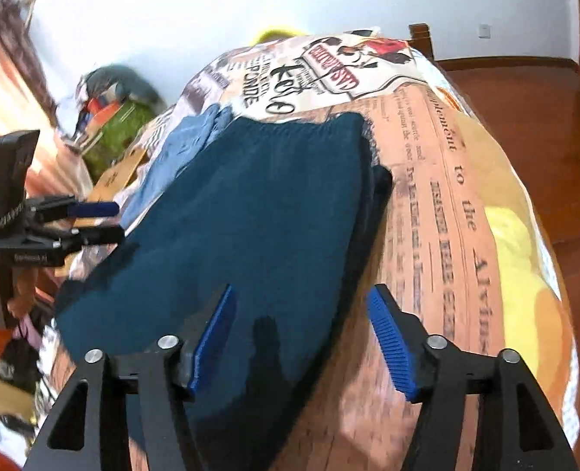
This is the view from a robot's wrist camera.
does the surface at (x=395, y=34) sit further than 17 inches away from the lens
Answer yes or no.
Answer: Yes.
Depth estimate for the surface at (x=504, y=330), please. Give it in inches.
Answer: Roughly 5.4 inches.
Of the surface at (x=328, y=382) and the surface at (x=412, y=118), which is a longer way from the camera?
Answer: The surface at (x=412, y=118).
